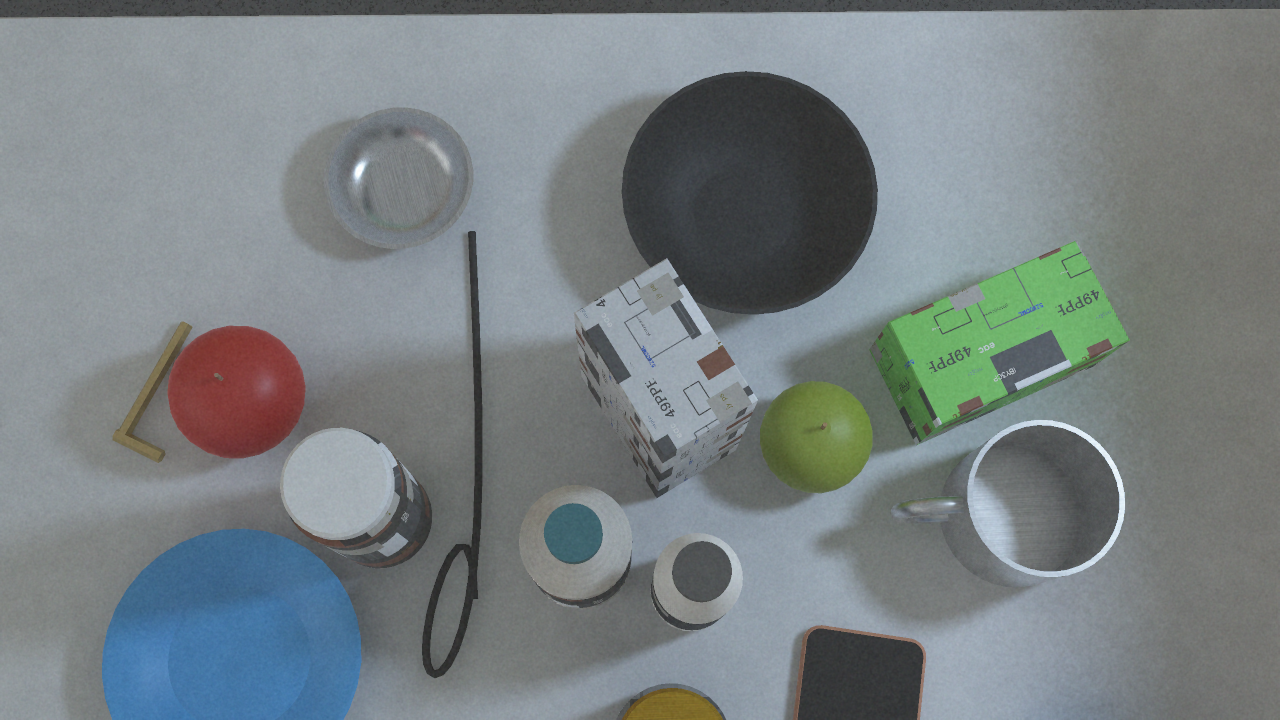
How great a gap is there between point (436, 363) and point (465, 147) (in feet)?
0.444

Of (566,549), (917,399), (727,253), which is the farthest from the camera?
(727,253)

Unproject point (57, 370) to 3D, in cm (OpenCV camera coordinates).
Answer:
(-35.8, 0.6, 91.5)

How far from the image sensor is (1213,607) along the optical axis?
89.0 cm

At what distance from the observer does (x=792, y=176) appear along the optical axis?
94.3 cm

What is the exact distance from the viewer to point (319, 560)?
0.870 m

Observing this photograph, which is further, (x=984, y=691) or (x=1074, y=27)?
(x=1074, y=27)

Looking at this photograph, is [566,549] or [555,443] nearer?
[566,549]

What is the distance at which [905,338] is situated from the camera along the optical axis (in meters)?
0.853

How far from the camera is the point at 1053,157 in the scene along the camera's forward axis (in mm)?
954

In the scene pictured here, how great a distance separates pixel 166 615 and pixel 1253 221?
0.712 meters

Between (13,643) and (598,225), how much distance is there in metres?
0.430

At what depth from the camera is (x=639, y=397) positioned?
75.7 centimetres

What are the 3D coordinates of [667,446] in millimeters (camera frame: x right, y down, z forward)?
(14, 44, 751)

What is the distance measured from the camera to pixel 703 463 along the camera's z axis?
0.874 m

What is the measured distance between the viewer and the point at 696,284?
2.985 feet

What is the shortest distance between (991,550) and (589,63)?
15.76 inches
